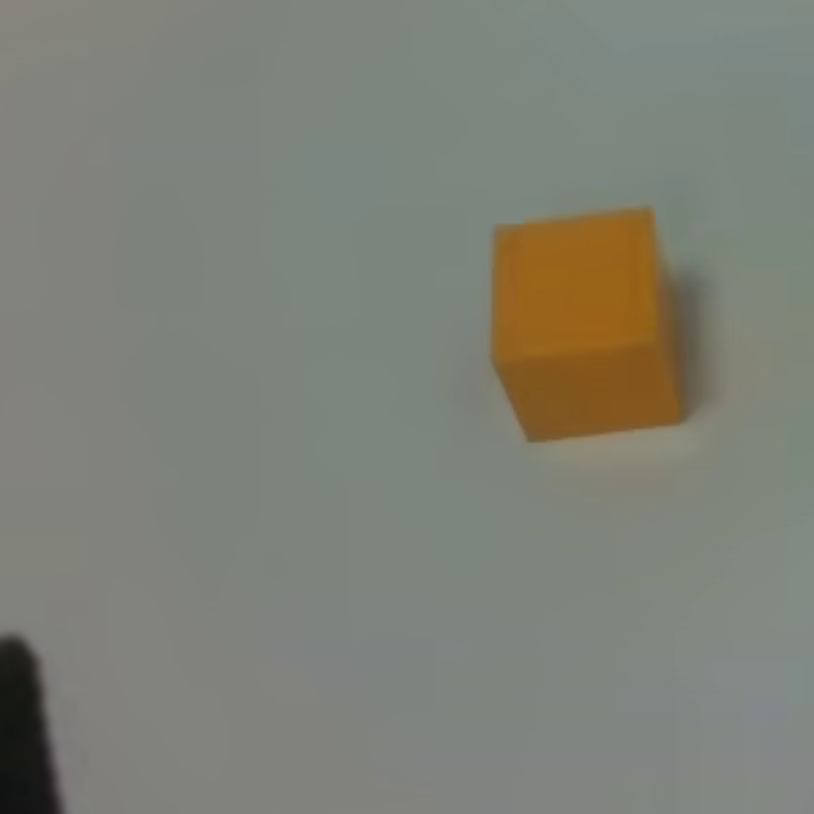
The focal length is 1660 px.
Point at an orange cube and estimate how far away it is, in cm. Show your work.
Position in the image: (585, 348)
Opposite edges: (567, 220), (595, 432)
Size in pixels = sqrt((595 - 567)^2 + (432 - 220)^2) = 214 px
True size: about 4.5 cm
Distance = focal length * true size / size in pixels = 1660 * 4.5 / 214 = 34.9 cm
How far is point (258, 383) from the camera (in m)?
0.377
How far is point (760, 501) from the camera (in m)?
0.342
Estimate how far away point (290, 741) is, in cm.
32.3
